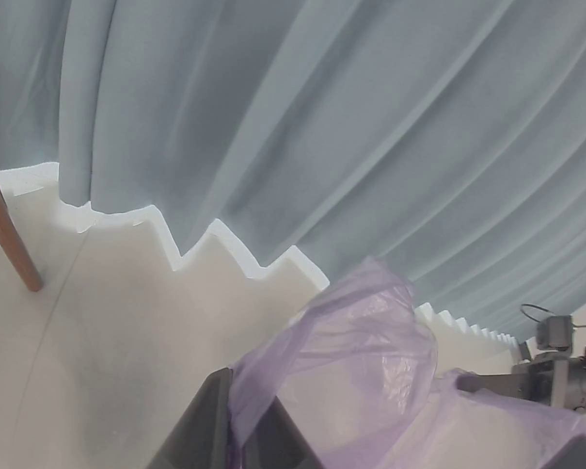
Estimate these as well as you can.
1. Of point column 228, row 80 and point column 43, row 186, which one is farther from the camera?
A. point column 228, row 80
B. point column 43, row 186
B.
2. Measure the straight-line distance from point column 43, row 186 to point column 123, row 200.
A. 11 cm
B. 20 cm
B.
3. Estimate the camera's range to point column 154, row 378.
A. 17 cm
B. 31 cm
B.
